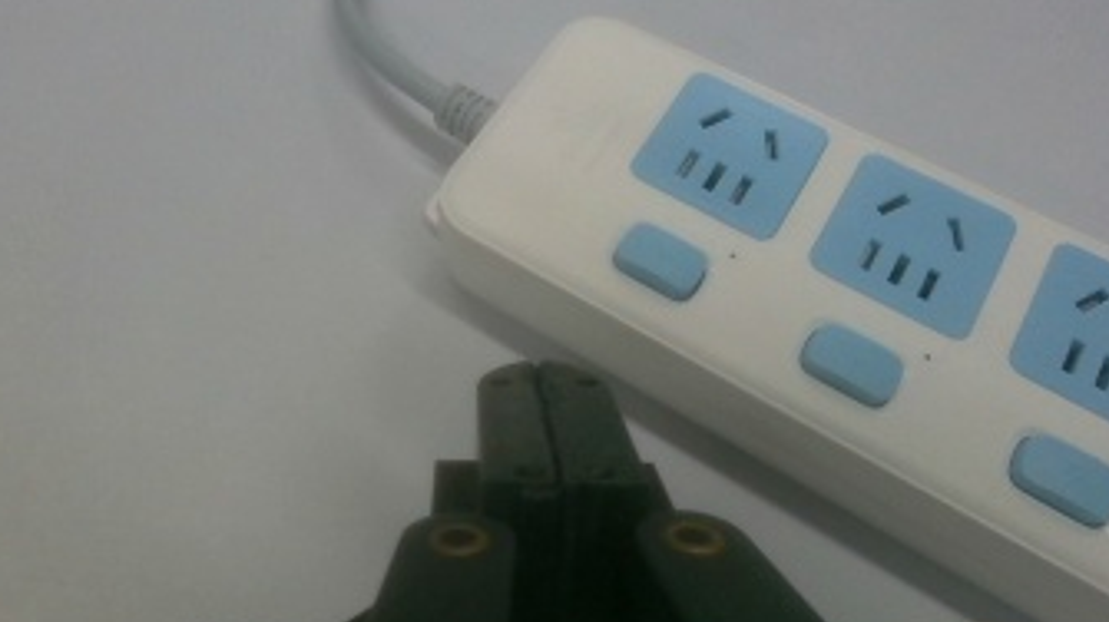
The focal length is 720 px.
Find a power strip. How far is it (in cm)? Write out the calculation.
Pixel: (898, 332)
Opposite edges: (773, 465), (939, 171)
Span in the image = sqrt((939 - 773)**2 + (465 - 171)**2) = 338 px
Physical span ~ 7.3 cm
Depth = focal length * physical span / span in the image = 720 * 7.3 / 338 = 15.6 cm
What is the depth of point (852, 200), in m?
0.15
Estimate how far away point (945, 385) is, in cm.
13.9
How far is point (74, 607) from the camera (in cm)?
15.6
